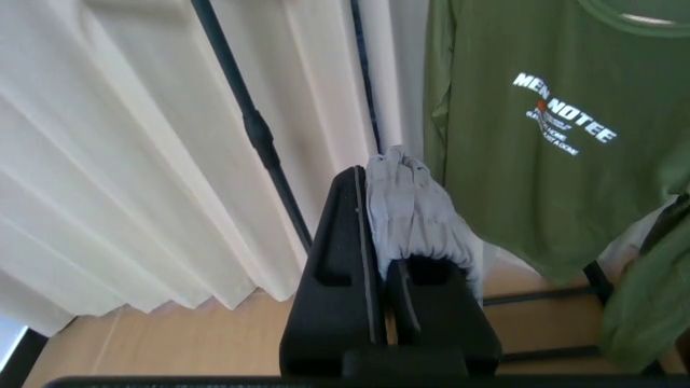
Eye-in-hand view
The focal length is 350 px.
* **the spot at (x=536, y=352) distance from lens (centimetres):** 99
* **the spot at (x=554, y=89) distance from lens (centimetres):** 47
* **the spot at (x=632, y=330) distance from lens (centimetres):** 60
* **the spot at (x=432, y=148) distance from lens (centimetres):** 75
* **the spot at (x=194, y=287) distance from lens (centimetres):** 134
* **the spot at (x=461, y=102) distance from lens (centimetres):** 61
